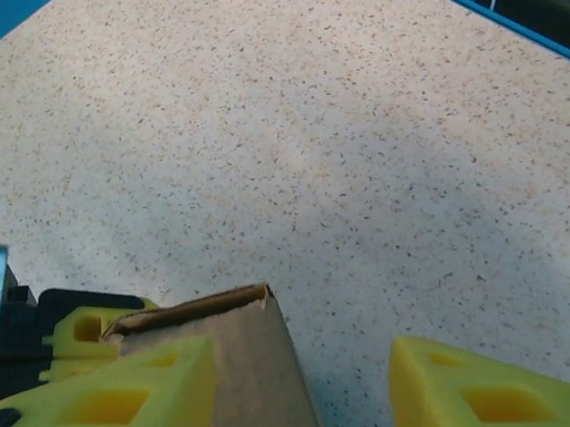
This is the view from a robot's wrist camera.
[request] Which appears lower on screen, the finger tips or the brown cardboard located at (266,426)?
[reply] the brown cardboard located at (266,426)
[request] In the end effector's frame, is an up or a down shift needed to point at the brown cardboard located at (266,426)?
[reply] down
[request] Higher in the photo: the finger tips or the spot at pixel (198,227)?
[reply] the spot at pixel (198,227)
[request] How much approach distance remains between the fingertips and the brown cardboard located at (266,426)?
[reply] roughly 1.3 cm
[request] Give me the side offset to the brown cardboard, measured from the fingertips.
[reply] 0.9 cm to the left
